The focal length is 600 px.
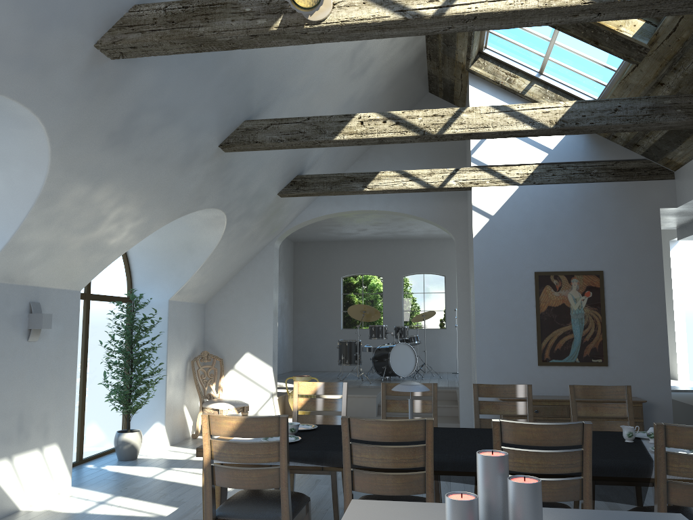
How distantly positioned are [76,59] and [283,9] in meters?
1.26

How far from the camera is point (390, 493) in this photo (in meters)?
2.99

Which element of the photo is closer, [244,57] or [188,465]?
[244,57]

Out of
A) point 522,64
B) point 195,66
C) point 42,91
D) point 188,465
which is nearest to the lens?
point 42,91

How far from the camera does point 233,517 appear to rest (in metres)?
3.18

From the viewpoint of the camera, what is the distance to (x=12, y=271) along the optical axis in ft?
15.4

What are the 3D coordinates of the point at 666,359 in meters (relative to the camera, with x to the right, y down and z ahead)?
(3.45, 1.07, 6.47)

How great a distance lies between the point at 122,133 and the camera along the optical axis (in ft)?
14.2

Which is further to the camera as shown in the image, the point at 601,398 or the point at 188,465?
the point at 188,465

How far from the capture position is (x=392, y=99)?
7731 millimetres

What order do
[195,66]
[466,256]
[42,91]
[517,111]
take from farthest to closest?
[466,256] → [517,111] → [195,66] → [42,91]

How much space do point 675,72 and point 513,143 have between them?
85.8 inches

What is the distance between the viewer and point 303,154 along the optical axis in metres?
7.02

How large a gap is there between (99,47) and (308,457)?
106 inches

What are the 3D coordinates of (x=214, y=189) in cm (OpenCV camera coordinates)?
(-134, -71, 609)

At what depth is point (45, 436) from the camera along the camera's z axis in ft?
17.0

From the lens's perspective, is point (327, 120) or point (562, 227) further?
point (562, 227)

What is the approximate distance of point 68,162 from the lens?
415 cm

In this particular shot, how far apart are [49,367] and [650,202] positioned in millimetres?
6335

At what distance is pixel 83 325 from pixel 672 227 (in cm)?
739

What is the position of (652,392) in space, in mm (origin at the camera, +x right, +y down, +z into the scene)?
(3293, 1423, 6453)

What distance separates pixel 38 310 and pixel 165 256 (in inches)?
97.0

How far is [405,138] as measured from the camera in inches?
206
